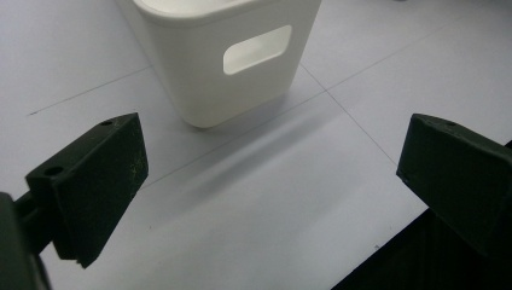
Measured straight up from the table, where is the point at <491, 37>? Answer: about 0.000 metres
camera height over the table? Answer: about 0.157 metres
